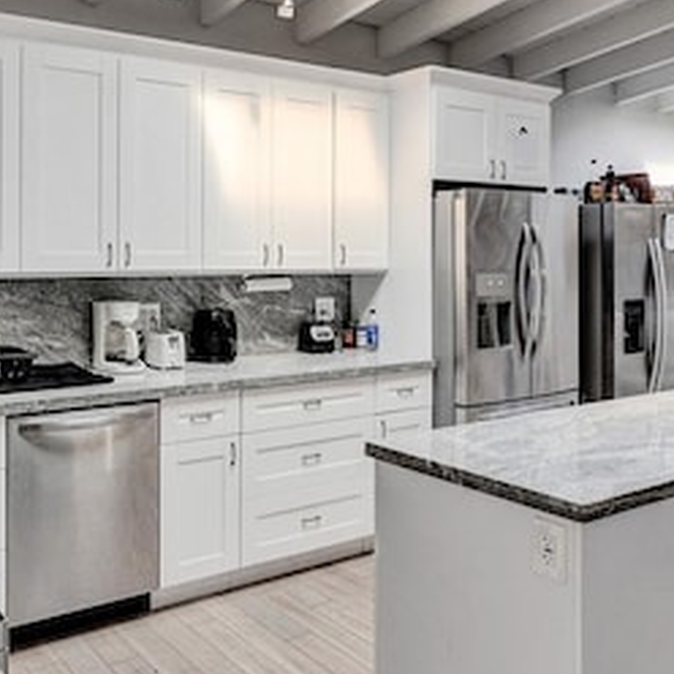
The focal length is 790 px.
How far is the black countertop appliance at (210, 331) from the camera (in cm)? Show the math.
Endpoints: (213, 307), (213, 363)
Real size: about 27.2 cm
Size in the image = 363 - 307 = 56 px
Distance = focal length * real size / size in the image = 790 * 27.2 / 56 = 383.7 cm
